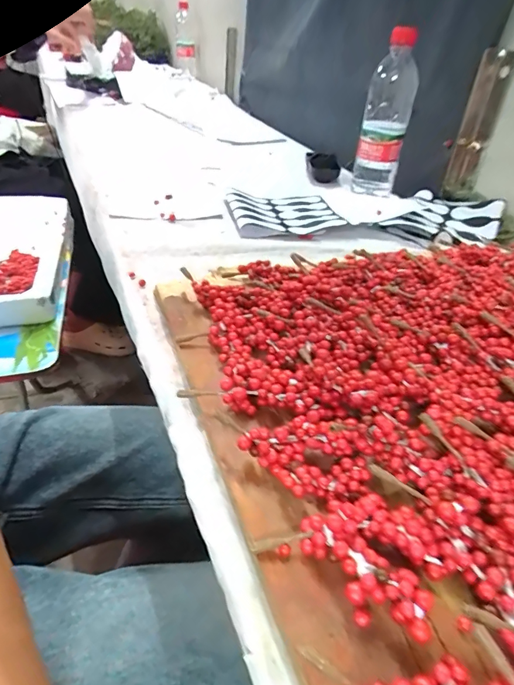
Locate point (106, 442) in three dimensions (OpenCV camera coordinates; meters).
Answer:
(-0.158, 0.105, 0.449)

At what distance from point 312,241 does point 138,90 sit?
141.6 cm

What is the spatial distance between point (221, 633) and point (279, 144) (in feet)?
3.21

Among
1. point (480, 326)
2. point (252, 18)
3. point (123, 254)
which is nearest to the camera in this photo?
point (480, 326)

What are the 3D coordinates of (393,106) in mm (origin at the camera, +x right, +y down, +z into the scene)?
(198, -341, 615)

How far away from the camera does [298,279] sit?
0.36 metres

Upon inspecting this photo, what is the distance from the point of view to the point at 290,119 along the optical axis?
38.89 inches

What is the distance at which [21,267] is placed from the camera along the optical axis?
0.76 metres

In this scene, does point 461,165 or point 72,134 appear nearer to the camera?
point 461,165

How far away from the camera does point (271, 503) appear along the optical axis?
21.0 cm

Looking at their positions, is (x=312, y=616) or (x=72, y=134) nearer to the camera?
(x=312, y=616)

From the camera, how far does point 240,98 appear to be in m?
1.25

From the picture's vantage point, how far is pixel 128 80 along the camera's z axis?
5.131 feet

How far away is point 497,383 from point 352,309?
10.7 cm

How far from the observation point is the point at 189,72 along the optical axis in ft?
5.14

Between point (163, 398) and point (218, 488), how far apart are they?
83 mm

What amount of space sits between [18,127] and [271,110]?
839 millimetres

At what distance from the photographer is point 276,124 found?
1061mm

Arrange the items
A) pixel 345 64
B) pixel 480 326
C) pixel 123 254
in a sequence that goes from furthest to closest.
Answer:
pixel 345 64
pixel 123 254
pixel 480 326

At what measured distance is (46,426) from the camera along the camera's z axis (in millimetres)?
440

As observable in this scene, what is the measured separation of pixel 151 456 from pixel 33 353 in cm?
29.8

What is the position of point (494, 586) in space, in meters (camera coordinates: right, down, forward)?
(0.096, 0.098, 0.171)

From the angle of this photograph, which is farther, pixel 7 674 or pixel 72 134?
pixel 72 134
